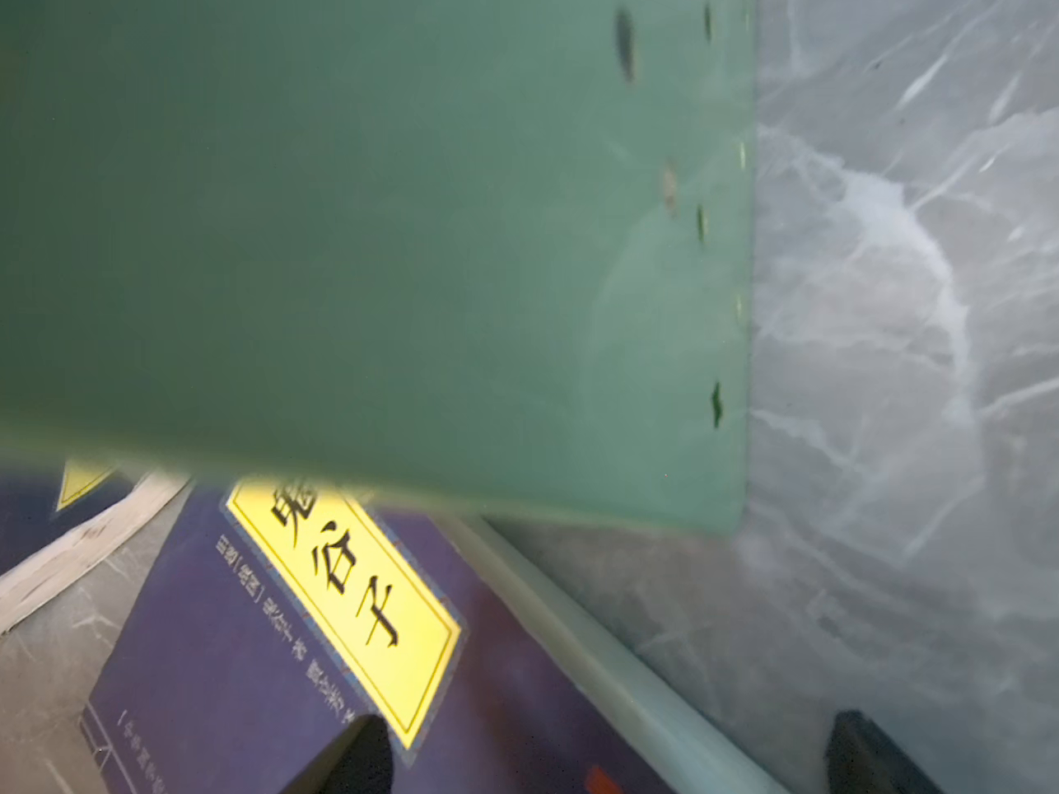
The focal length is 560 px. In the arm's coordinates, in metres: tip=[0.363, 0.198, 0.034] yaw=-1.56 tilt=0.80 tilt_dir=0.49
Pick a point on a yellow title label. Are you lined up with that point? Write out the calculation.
Yellow title label: pixel (358, 588)
Where the gripper would land, going straight down: (600, 741)
Gap right in the picture ≈ -0.069 m
Gap up in the picture ≈ 0.022 m
Picture right, in the arm's axes = (cos(yaw), sin(yaw)) = (cos(-1.56), sin(-1.56)) = (0.011, -1.000)
Picture up, in the arm's axes = (-sin(yaw), cos(yaw)) = (1.000, 0.011)
Move = gap right · picture right + gap up · picture up = -0.069 · (0.011, -1.000) + 0.022 · (1.000, 0.011) = (0.021, 0.069) m
New position = tip + move = (0.363, 0.198) + (0.021, 0.069) = (0.384, 0.267) m
Distance to move = √(0.021² + 0.069²) = 0.072 m
Lined up (within 0.02 m)? 0.072 ≥ 0.02, so no
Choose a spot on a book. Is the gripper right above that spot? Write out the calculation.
Book: pixel (29, 526)
Where the gripper would land, going straight down: (600, 741)
Gap right in the picture ≈ -0.222 m
Gap up in the picture ≈ 0.039 m
Picture right, in the arm's axes = (cos(yaw), sin(yaw)) = (cos(-1.56), sin(-1.56)) = (0.011, -1.000)
Picture up, in the arm's axes = (-sin(yaw), cos(yaw)) = (1.000, 0.011)
Move = gap right · picture right + gap up · picture up = -0.222 · (0.011, -1.000) + 0.039 · (1.000, 0.011) = (0.037, 0.222) m
New position = tip + move = (0.363, 0.198) + (0.037, 0.222) = (0.400, 0.420) m
Distance to move = √(0.037² + 0.222²) = 0.225 m
Lined up (within 0.02 m)? 0.225 ≥ 0.02, so no
